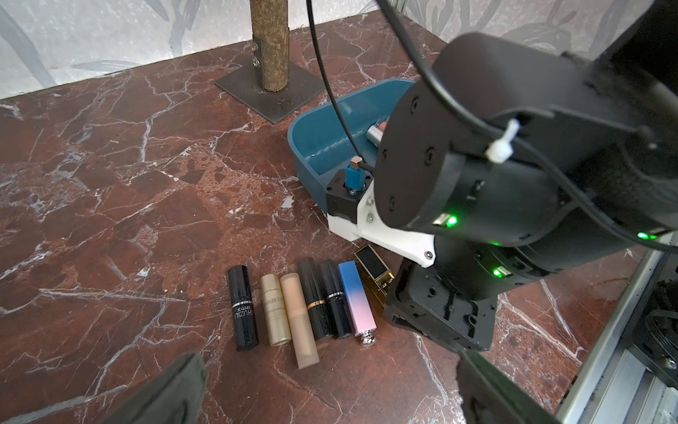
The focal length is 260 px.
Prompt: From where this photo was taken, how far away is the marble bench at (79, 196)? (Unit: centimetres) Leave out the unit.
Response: 30.1

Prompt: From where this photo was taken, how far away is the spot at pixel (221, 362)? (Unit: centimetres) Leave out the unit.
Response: 23.6

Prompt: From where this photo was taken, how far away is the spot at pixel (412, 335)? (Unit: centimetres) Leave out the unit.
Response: 27.6

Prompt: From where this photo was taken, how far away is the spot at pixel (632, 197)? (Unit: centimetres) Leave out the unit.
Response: 9.3

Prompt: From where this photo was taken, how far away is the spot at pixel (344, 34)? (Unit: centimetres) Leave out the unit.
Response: 60.9

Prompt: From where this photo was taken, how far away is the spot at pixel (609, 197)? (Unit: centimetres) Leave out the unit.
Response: 9.6

